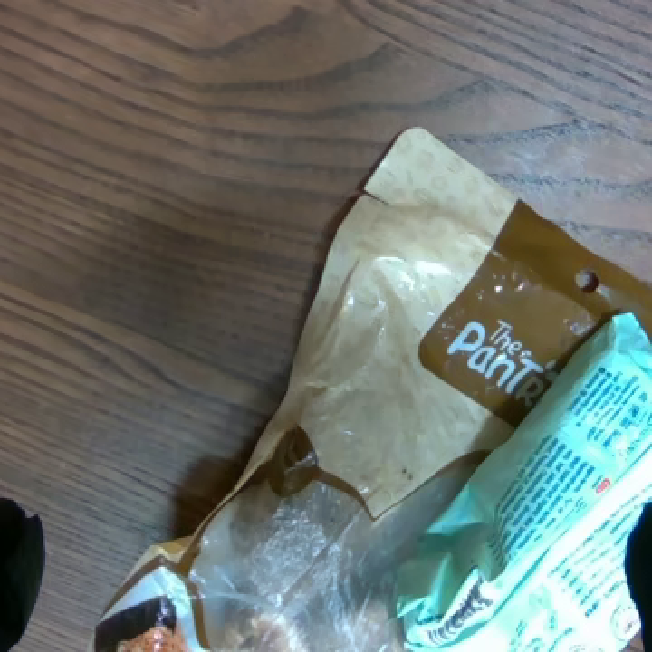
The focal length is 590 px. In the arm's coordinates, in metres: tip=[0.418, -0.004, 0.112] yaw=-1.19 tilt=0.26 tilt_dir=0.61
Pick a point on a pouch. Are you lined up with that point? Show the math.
Pouch: pixel (402, 383)
Spot straight below the gripper: (327, 377)
Error right in the image ≈ 0.024 m
Error up in the image ≈ -0.002 m
Image right, in the arm's axes = (cos(yaw), sin(yaw)) = (cos(-1.19), sin(-1.19)) = (0.372, -0.928)
Image up, in the arm's axes = (-sin(yaw), cos(yaw)) = (0.928, 0.372)
Move = error right · image right + error up · image up = 0.024 · (0.372, -0.928) + (-0.002) · (0.928, 0.372) = (0.007, -0.023) m
New position = tip + move = (0.418, -0.004) + (0.007, -0.023) = (0.425, -0.027) m
Distance to move = √(0.007² + (-0.023)²) = 0.024 m
Lined up (within 0.02 m)? 0.024 ≥ 0.02, so no
